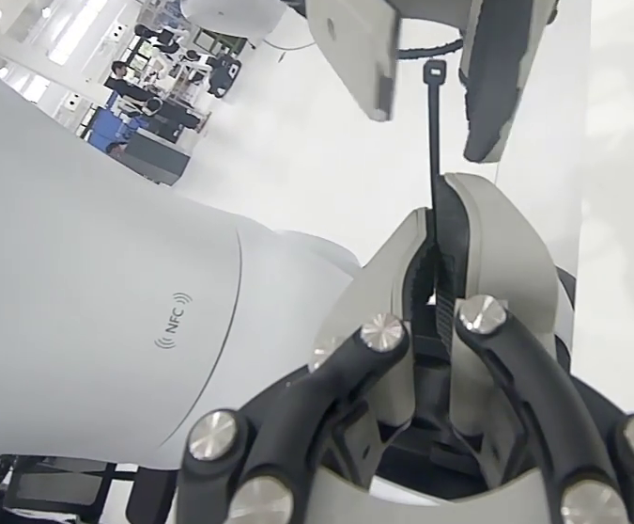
Between the surface at <105, 450> and the surface at <310, 494>, the nearer to the camera turns out to be the surface at <310, 494>.
Relative to the camera, the surface at <128, 120> sits at a depth of 398.5 centimeters.
Depth comparison of the surface at <312, 505> and the surface at <8, 216>: the farther is the surface at <8, 216>.
In camera coordinates, the surface at <537, 457> has a depth of 6.4 centimeters.
The distance between the lens and the surface at <130, 425> is 35.6 centimeters.
The surface at <310, 494> and the surface at <8, 216> sit about 28.9 centimeters from each other.
